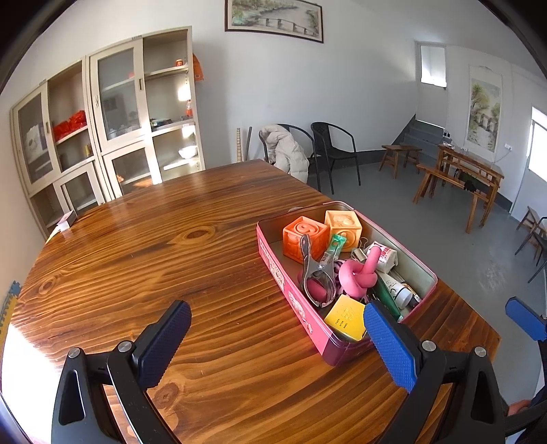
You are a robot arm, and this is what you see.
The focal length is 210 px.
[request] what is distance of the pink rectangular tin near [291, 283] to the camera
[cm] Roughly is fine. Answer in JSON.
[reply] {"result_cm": 23}
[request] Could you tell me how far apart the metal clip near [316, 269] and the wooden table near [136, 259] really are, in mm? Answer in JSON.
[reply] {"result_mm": 348}
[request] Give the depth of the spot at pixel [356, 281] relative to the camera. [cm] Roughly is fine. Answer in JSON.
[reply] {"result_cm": 22}
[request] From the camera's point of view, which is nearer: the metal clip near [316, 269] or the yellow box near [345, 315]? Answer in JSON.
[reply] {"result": "yellow box"}
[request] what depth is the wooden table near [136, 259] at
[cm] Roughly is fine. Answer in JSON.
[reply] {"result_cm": 36}
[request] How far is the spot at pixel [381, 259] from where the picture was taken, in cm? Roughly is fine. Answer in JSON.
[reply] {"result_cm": 28}
